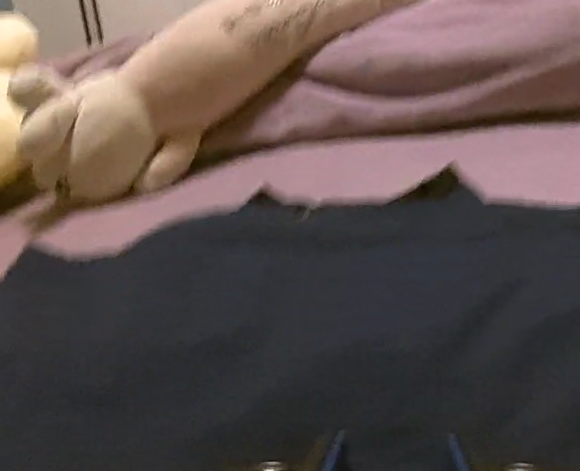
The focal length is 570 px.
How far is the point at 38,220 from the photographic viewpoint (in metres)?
0.744

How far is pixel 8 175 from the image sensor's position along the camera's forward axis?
815 millimetres

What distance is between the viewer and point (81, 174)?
697 millimetres

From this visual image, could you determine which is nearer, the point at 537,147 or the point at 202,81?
the point at 537,147

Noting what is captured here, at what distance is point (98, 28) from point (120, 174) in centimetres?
192.9

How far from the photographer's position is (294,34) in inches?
28.53

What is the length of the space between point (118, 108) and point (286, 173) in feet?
0.779

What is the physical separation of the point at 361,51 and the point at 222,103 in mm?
188

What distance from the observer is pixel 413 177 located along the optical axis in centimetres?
54.5

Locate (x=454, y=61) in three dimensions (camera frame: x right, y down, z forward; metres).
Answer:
(0.185, -0.209, 0.638)

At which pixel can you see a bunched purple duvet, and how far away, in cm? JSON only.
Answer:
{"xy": [541, 31], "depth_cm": 59.9}

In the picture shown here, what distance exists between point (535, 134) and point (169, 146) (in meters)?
0.449

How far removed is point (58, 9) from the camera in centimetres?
232.7

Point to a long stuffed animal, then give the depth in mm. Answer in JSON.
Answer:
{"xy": [203, 71], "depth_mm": 704}

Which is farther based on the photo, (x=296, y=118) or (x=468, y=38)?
(x=296, y=118)

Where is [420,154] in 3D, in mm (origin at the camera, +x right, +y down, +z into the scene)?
(137, -88, 605)

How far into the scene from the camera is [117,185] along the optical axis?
72.0 cm

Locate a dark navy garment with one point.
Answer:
(386, 316)

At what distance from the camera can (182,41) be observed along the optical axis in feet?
2.322

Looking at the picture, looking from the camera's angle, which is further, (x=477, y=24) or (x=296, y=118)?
(x=296, y=118)
